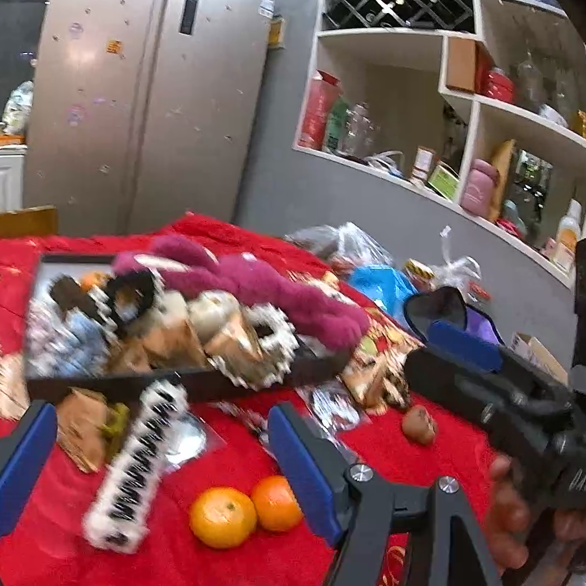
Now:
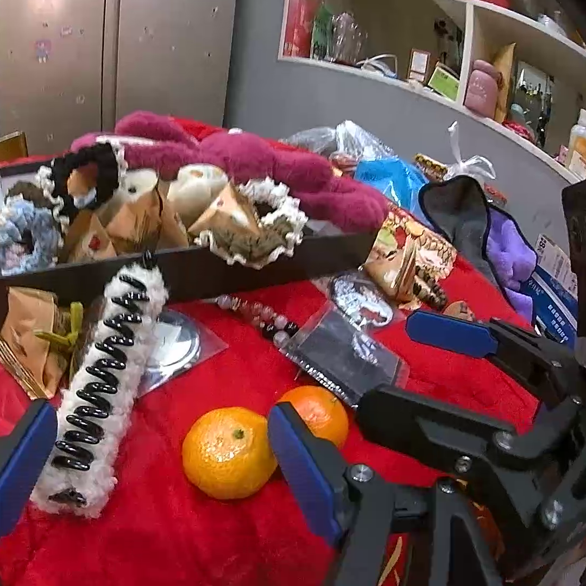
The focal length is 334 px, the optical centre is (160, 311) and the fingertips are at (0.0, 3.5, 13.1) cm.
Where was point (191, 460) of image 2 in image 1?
[196, 521]
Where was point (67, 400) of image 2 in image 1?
[114, 474]
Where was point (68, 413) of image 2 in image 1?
[117, 482]
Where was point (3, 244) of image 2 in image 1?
[66, 352]
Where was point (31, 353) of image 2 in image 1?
[85, 438]
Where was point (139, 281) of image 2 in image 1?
[169, 395]
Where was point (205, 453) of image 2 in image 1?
[206, 516]
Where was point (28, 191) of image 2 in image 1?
[83, 304]
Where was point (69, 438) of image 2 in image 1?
[118, 499]
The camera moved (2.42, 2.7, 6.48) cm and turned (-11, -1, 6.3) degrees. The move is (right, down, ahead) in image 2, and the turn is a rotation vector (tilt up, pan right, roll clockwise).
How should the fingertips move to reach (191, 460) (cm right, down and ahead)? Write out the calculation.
In image 1: (196, 521)
Lens distortion: too large to triangulate
Depth by eye ≈ 11.9 cm
Right of the camera ≈ 1.2 cm
Down from the camera ≈ 5.7 cm
Offset = (right, down, depth) - fingertips = (1.2, 5.7, 11.9) - (0.0, 3.5, 13.1) = (1.2, 2.2, -1.2) cm
Between the fingers? no
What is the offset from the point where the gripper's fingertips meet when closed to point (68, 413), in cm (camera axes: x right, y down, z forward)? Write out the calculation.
In image 1: (117, 482)
Lens distortion: noticeable, but triangulation still works here
With the camera's turn undone = (117, 482) rotated by (11, 1, -6.3) degrees = (140, 410)
Shift in x = 140 - 68 = 72 px
Pixels from centre = 140 - 160 = -20 px
Depth = (focal length · move right - pixels from centre · move ahead) / shift = (334 · 2.42 - (-20) · 6.48) / 72 = (808.28 - (-129.6)) / 72 = 937.88 / 72 = 13.0 cm
Right of the camera ≈ -3.8 cm
Down from the camera ≈ 4.2 cm
Offset = (right, down, depth) - fingertips = (-3.8, 4.2, 13.0) - (0.0, 3.5, 13.1) = (-3.8, 0.7, -0.1) cm
Between the fingers? maybe
